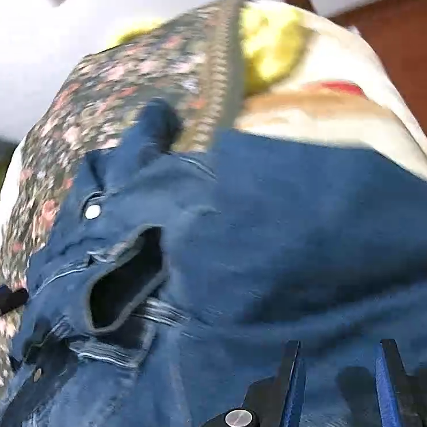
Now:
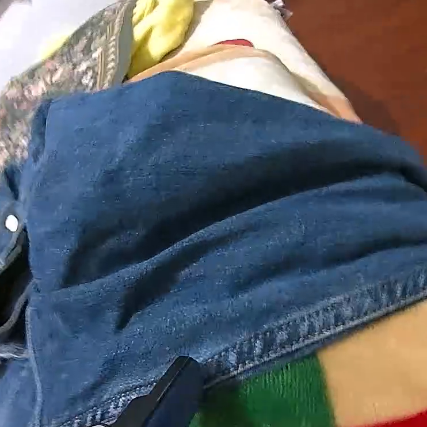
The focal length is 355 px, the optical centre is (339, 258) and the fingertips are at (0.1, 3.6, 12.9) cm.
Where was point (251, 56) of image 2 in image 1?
[384, 119]
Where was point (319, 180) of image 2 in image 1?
out of view
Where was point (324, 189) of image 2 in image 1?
out of view
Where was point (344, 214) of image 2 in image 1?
out of view
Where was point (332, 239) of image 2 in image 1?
out of view
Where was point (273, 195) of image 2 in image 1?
out of view
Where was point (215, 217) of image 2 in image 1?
[392, 290]
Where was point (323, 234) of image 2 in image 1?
out of view
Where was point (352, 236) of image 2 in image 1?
out of view
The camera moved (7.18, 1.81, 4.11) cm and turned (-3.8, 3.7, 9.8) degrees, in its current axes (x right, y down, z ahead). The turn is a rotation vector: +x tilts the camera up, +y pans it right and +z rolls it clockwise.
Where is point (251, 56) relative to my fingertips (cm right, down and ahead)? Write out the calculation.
Same point in image 1: (384, 119)
Lens distortion: too large to triangulate
Depth by eye: about 25.6 cm
Right of the camera: about -7.4 cm
Down from the camera: about -16.9 cm
From the fingertips = (right, down, depth) - fingertips = (-7.4, -16.9, 25.6) - (0.1, 3.6, 12.9) = (-7.5, -20.5, 12.7) cm
Between the fingers? no
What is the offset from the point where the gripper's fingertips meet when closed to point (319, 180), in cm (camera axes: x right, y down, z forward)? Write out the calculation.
Same point in image 1: out of view, so can't triangulate
Depth by eye: about 16.1 cm
Right of the camera = (x - centre x) * depth / focal length = (319 - 339) * 16.1 / 355 = -0.9 cm
Down from the camera = (y - centre y) * depth / focal length = (180 - 258) * 16.1 / 355 = -3.5 cm
From the fingertips = (right, down, depth) - fingertips = (-0.9, -3.5, 16.1) - (0.1, 3.6, 12.9) = (-1.0, -7.1, 3.2) cm
Between the fingers? no
